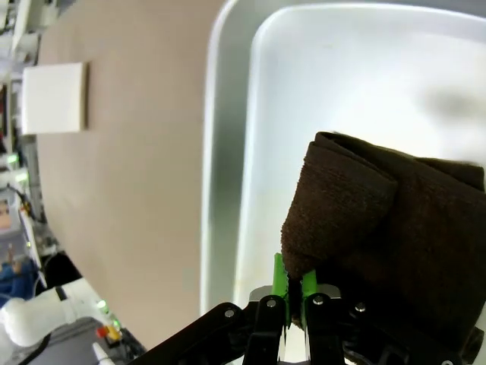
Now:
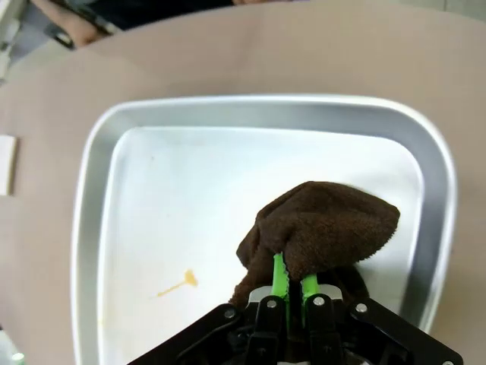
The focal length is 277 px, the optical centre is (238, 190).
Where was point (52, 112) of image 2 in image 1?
[133, 19]
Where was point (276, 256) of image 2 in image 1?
moved
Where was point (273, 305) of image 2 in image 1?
on the gripper
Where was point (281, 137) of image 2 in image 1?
out of view
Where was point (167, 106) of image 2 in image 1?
out of view
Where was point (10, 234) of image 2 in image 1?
[88, 175]
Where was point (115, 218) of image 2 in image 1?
[265, 138]
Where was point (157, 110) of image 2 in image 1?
out of view
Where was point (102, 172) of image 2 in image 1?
[239, 73]
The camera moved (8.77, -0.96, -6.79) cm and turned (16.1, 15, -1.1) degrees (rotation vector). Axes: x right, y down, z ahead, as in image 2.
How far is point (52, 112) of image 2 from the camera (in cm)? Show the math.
Match in image 1: (133, 19)
Lens distortion: too large to triangulate
Depth by eye ≈ 32.7 cm
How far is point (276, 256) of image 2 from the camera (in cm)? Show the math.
Match in image 1: it moved, so can't triangulate
Depth by eye ≈ 12.7 cm
